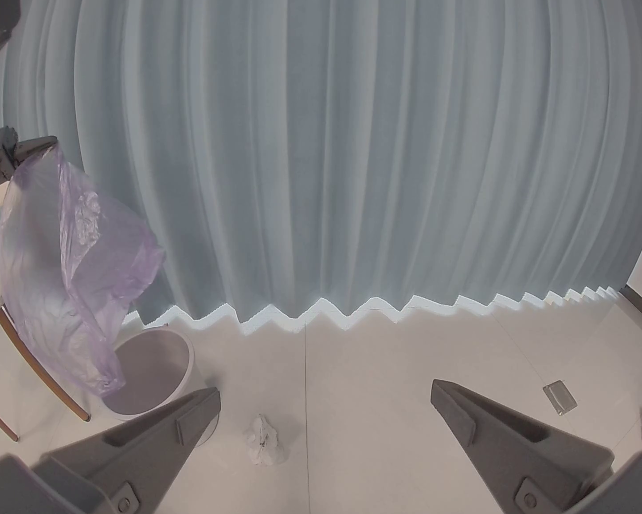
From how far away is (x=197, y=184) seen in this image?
2.088 ft

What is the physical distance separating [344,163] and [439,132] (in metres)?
0.253

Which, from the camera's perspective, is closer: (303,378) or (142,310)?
(303,378)

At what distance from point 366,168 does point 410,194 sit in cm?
15.5

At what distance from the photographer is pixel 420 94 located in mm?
467

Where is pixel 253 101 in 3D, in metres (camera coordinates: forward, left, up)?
(0.510, 0.170, 0.391)

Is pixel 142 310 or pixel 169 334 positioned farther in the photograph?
pixel 142 310

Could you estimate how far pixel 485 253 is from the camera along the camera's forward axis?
68.3cm

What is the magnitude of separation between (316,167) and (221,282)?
0.532 m

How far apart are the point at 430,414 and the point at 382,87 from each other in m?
0.791

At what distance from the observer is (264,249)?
0.716 meters

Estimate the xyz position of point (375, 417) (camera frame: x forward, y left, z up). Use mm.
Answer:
(465, -131, -384)

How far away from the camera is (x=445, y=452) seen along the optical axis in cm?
36.9

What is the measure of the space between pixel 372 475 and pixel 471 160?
0.806m

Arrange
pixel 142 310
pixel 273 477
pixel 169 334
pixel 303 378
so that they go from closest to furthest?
pixel 273 477, pixel 169 334, pixel 303 378, pixel 142 310

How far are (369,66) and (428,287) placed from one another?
0.694 metres

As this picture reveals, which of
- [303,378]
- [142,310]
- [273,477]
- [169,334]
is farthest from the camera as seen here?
[142,310]

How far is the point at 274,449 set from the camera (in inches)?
15.92

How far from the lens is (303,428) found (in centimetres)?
45.3

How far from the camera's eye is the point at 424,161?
541 millimetres

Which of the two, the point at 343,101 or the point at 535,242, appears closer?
the point at 343,101

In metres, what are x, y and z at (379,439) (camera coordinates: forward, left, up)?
(0.418, -0.132, -0.414)

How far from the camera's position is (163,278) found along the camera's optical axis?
0.764 metres
